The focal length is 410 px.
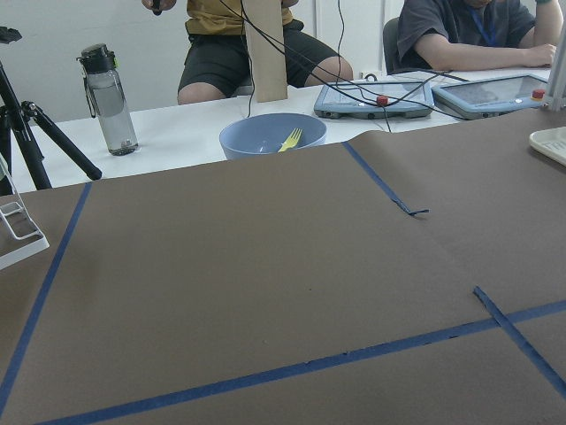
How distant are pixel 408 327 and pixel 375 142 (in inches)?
10.31

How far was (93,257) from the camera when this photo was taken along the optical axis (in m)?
0.490

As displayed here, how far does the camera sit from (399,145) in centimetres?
50.8

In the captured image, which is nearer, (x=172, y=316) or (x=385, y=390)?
(x=385, y=390)

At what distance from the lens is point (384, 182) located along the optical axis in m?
0.466

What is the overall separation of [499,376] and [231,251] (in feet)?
0.889

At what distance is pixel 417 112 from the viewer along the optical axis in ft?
2.755

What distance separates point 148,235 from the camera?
497mm

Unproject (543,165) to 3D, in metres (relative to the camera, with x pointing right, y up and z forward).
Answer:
(0.274, 0.052, 0.432)

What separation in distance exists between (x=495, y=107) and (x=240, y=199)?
0.579 m

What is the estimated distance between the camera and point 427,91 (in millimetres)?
883

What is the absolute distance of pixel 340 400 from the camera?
1.015 feet

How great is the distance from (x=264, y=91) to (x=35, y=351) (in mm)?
722

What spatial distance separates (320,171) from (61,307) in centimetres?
33.0

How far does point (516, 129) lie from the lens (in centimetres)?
48.7

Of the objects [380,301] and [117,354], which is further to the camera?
[117,354]

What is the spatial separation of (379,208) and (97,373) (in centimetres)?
31.9

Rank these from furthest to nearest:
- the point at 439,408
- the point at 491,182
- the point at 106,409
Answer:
the point at 491,182
the point at 106,409
the point at 439,408

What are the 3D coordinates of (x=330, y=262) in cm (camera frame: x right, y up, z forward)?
(4.6, -4.7, 40.4)

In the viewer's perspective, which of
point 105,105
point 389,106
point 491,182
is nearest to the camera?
point 491,182

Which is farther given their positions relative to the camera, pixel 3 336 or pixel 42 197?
pixel 42 197

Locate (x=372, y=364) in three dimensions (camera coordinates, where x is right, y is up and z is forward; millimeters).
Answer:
(70, -117, 323)

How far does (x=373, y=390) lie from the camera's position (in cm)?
30.9
